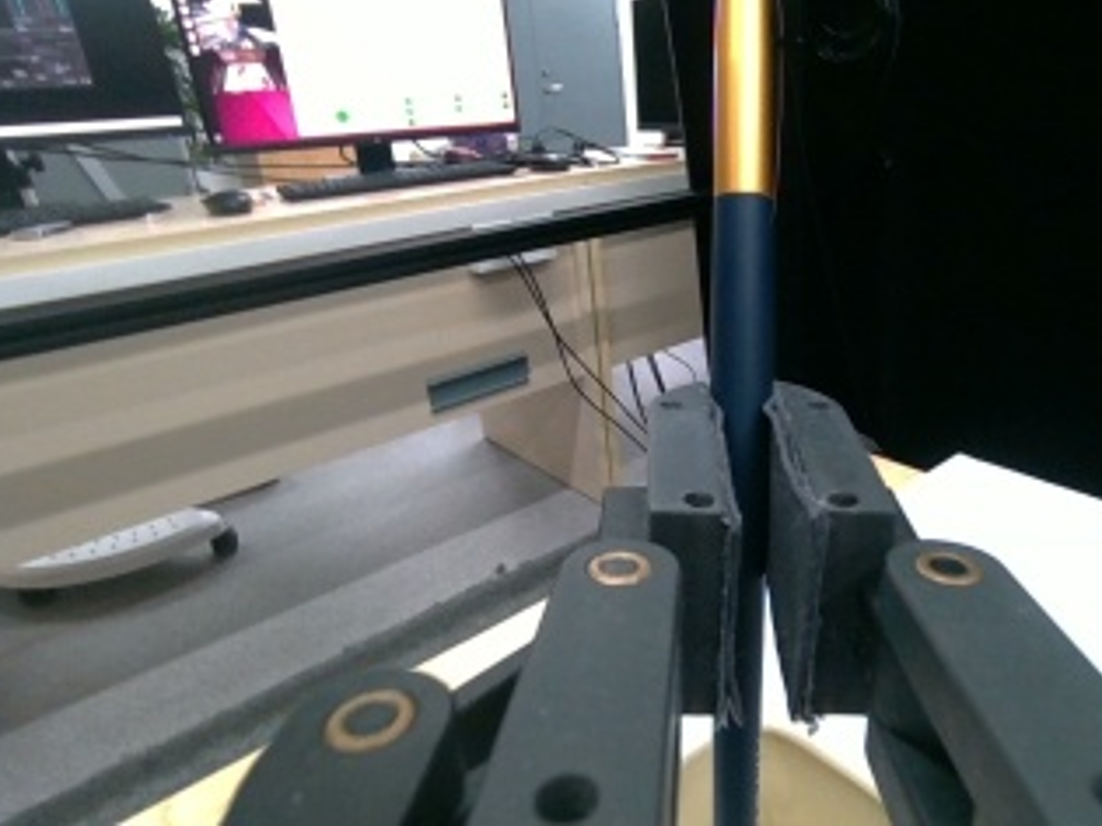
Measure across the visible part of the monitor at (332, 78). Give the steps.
Physical span ≈ 58.6 cm
Endpoints: (194, 78), (512, 78)
Span in the image = 512 - 194 = 318 px
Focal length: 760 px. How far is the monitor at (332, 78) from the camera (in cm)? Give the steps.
Distance = focal length · physical span / span in the image = 760 · 58.6 / 318 = 140.1 cm
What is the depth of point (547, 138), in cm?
164.1
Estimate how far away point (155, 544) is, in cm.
150.2
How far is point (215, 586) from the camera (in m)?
1.553
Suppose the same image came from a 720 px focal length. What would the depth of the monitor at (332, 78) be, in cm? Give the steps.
Distance = focal length · physical span / span in the image = 720 · 58.6 / 318 = 132.7 cm
